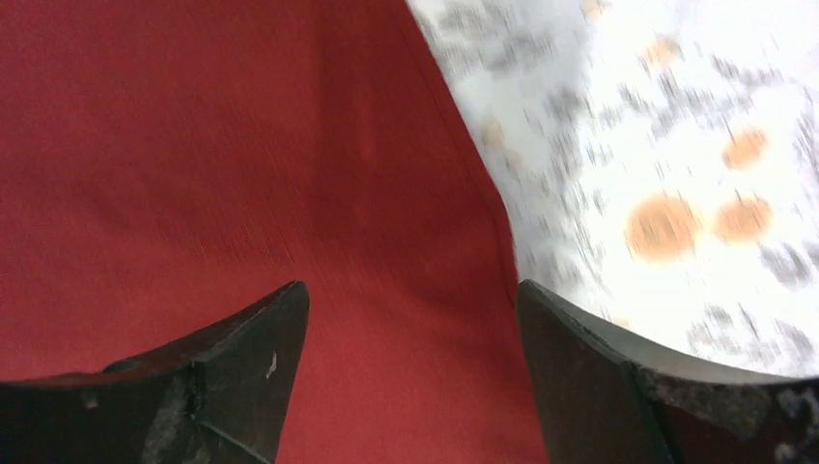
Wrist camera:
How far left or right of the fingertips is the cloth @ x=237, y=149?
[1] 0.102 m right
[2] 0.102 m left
[2]
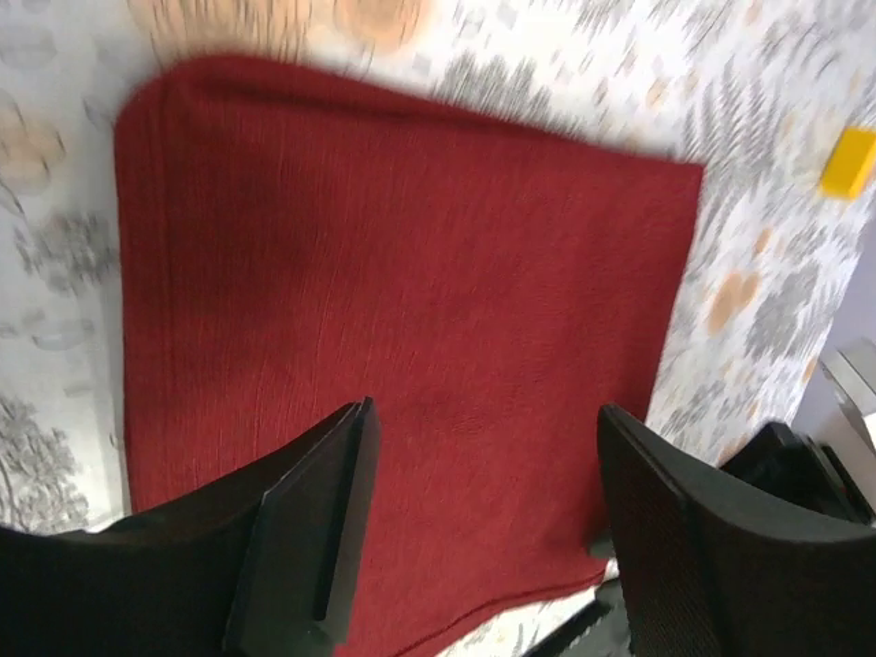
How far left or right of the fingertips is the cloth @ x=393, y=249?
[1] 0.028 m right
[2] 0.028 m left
[2]
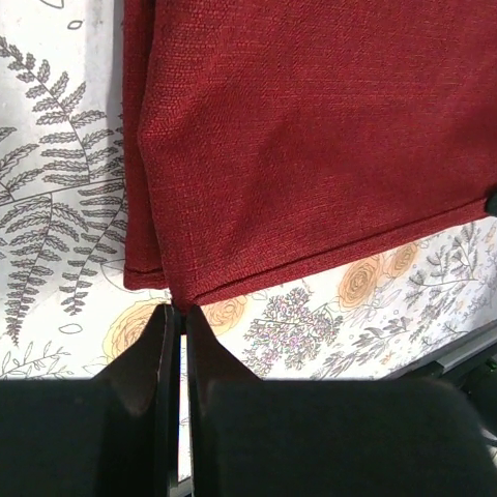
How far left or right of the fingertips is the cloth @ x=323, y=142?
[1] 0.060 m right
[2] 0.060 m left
[1]
